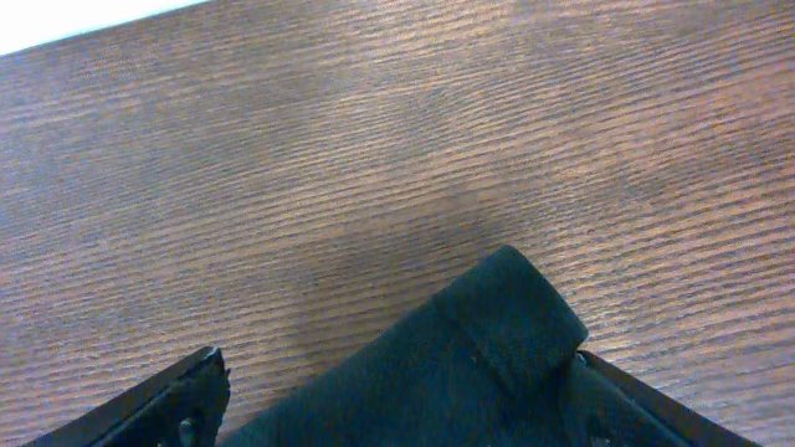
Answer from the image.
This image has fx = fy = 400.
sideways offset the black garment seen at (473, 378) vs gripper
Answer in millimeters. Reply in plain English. Around 19 mm right.
